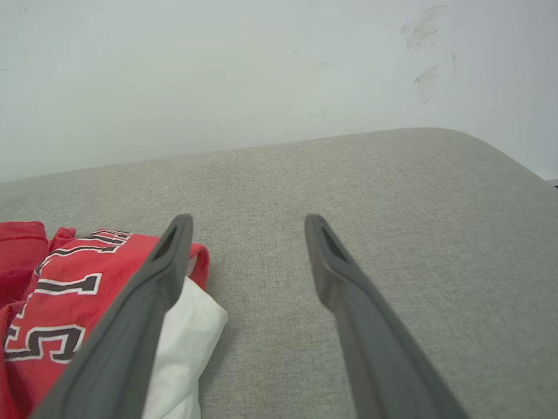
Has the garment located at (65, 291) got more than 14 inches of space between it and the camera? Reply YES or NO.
NO
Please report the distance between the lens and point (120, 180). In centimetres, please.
38.8 centimetres
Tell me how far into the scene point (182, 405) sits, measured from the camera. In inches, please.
6.2 inches
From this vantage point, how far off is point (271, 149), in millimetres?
445 millimetres
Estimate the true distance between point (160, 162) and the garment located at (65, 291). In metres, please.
0.321 metres
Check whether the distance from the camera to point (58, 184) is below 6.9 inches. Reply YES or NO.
NO
